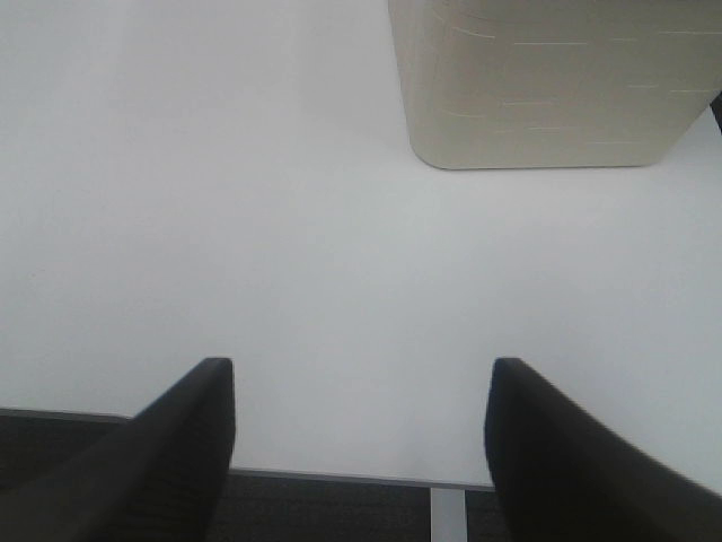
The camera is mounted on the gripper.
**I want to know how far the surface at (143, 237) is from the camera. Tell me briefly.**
416 mm from the camera.

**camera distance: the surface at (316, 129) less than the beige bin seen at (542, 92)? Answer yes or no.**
No

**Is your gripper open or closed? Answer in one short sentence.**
My gripper is open.

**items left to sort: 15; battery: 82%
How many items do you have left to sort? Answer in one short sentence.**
I have 15 items left to sort.

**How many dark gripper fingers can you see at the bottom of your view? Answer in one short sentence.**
I can see two dark gripper fingers.

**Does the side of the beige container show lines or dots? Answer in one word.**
Lines

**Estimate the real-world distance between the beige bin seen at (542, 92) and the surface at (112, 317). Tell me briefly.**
The distance is about 324 mm.

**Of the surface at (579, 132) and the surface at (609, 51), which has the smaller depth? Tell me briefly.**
The nearer one is the surface at (609, 51).

